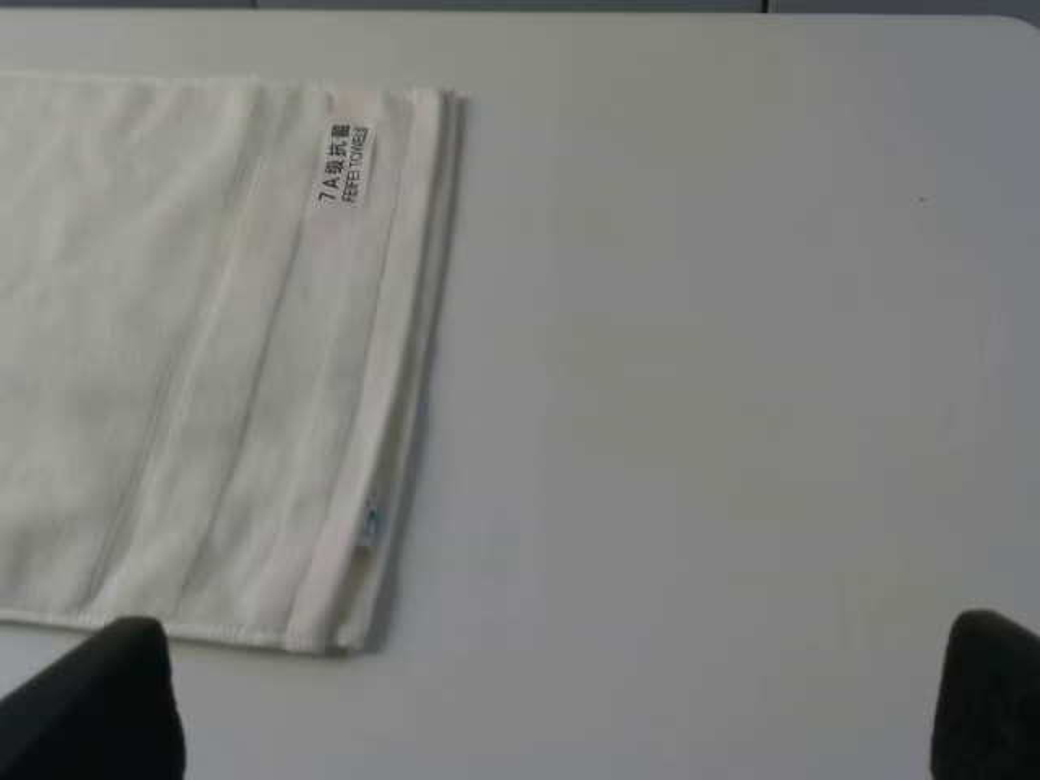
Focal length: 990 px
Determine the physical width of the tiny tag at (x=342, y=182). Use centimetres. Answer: My estimate is 2.7 cm.
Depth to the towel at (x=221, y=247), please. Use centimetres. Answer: It's 49.5 cm away.
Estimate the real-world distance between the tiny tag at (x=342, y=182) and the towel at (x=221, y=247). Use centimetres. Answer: Looks like 7.1 cm.
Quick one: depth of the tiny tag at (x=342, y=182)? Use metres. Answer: That's 0.519 m.
